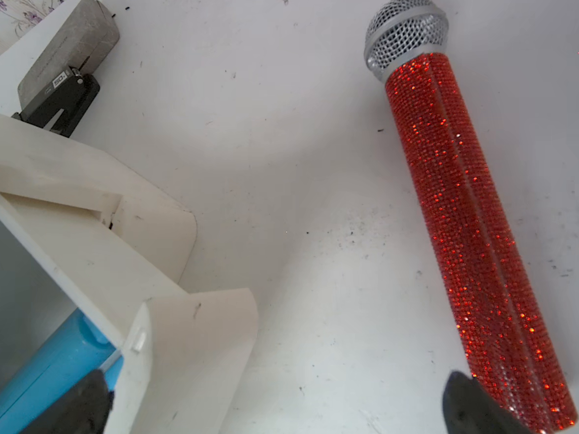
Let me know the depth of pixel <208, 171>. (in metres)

0.303 metres

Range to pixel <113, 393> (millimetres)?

127 millimetres

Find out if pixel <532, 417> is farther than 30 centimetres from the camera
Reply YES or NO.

NO

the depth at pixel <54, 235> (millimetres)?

171 millimetres

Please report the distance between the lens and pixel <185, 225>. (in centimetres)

28.3 centimetres

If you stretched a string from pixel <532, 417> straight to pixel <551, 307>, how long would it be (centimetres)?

5.9 centimetres

